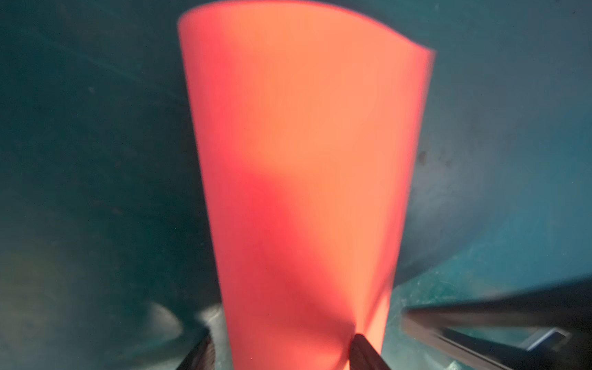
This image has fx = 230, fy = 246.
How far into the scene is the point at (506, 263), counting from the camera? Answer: 194mm
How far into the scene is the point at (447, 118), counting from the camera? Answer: 114mm
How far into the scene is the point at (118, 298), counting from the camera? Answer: 70mm
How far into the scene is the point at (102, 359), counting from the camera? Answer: 72mm
